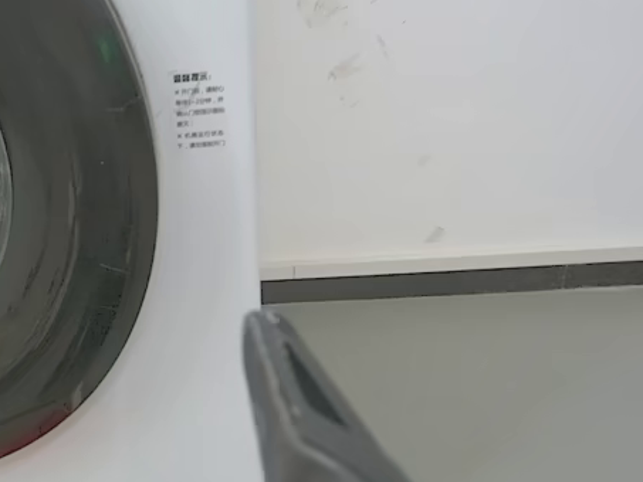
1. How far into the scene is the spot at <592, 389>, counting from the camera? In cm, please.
101.7 cm
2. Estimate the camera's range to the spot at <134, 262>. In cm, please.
42.0 cm
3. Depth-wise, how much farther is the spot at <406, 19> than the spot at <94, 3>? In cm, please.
67.0 cm
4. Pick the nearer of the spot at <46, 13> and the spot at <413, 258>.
the spot at <46, 13>
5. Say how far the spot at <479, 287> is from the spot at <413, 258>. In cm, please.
11.5 cm
